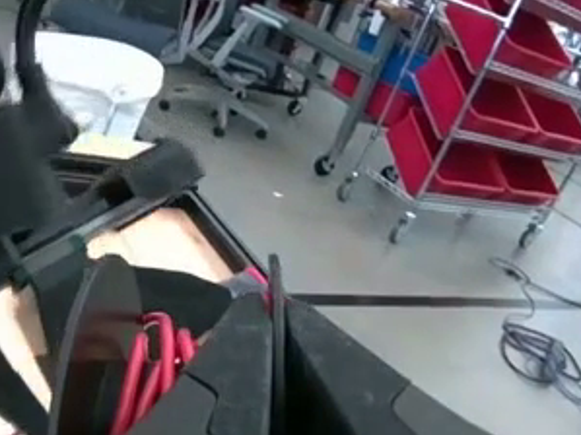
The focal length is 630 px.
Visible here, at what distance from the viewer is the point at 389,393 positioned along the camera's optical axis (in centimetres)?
7.3

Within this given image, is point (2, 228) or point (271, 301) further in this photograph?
point (2, 228)

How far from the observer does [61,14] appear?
8.192ft

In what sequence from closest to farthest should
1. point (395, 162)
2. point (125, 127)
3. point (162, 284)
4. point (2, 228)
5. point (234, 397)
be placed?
point (234, 397), point (2, 228), point (162, 284), point (125, 127), point (395, 162)

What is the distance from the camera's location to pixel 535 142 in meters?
3.389

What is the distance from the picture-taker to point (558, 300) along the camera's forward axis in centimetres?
325.1

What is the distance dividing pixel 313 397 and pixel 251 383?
0.034 feet

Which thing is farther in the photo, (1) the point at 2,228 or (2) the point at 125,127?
(2) the point at 125,127

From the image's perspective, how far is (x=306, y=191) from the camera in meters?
3.255

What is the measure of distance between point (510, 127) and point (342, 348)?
127.90 inches

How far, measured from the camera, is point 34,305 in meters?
0.212

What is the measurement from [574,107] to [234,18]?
1.908 meters

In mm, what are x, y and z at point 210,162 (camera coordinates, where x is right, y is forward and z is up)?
(-407, 3125, 277)

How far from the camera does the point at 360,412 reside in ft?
0.225

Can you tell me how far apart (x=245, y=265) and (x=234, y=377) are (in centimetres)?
52.6

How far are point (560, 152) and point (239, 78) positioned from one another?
1786 mm

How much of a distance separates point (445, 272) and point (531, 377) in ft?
2.280

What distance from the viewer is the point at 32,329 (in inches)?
8.86

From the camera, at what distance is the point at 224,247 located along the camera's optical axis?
0.631m

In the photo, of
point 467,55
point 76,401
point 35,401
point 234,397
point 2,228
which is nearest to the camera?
point 234,397

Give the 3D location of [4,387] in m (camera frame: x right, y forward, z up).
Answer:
(-0.097, 0.203, -0.058)

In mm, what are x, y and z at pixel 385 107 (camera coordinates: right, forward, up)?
(486, 3382, 577)

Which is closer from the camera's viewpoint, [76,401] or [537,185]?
[76,401]
